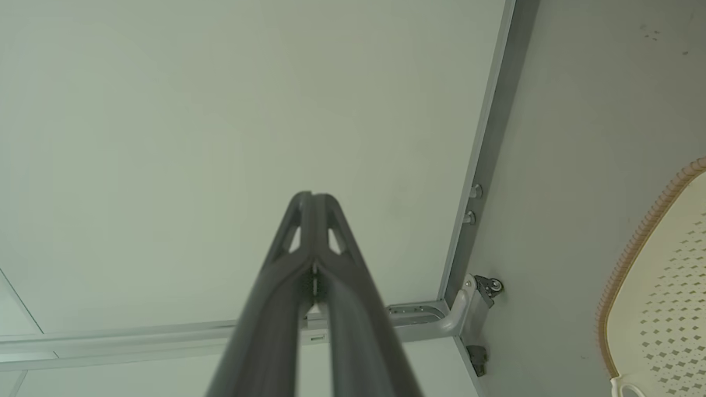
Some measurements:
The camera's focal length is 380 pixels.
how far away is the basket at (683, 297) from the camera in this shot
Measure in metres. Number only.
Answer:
0.466
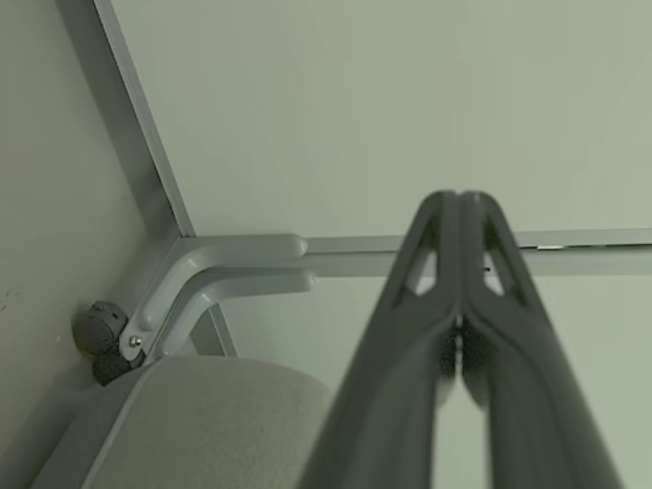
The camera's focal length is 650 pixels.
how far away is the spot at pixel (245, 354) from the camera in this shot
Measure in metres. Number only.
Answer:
1.117
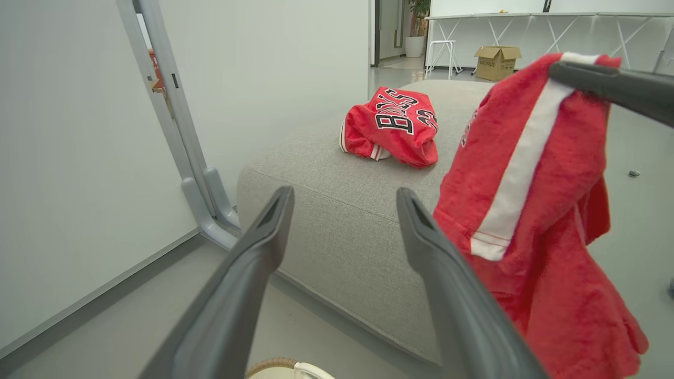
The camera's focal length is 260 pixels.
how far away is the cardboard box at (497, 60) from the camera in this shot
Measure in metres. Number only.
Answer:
3.020
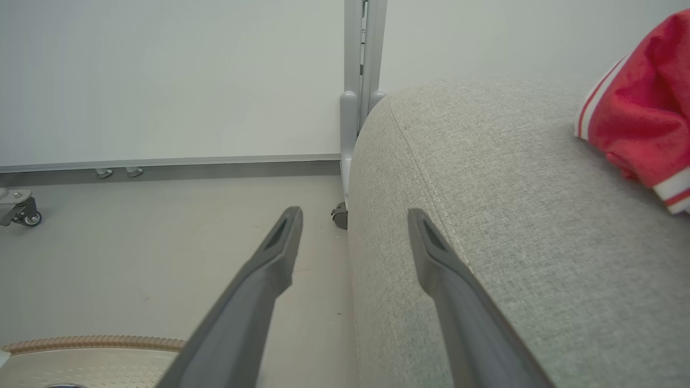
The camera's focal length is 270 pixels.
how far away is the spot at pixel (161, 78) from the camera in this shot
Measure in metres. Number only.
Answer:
0.538
